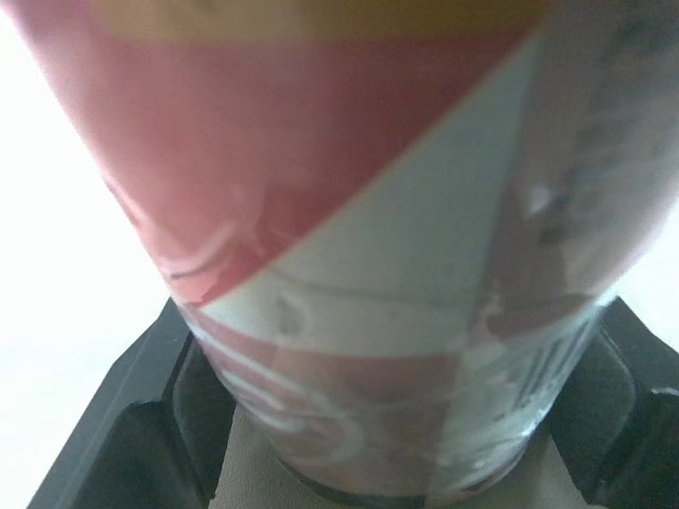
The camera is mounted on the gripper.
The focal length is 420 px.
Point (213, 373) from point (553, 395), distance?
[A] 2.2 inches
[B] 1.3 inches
[A]
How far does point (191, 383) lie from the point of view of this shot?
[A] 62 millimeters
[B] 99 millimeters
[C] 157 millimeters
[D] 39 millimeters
[A]
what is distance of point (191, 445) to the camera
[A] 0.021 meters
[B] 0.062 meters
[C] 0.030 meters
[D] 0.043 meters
[B]
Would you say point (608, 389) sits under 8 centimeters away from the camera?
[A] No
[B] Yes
[B]
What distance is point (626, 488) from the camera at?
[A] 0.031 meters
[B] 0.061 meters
[B]
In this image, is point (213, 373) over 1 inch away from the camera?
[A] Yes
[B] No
[A]
